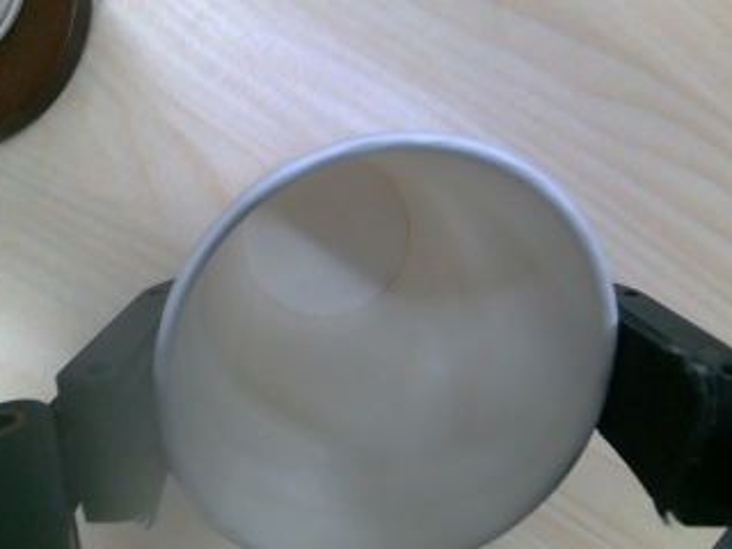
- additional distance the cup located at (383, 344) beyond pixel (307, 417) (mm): 26
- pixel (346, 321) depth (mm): 134
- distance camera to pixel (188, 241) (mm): 159
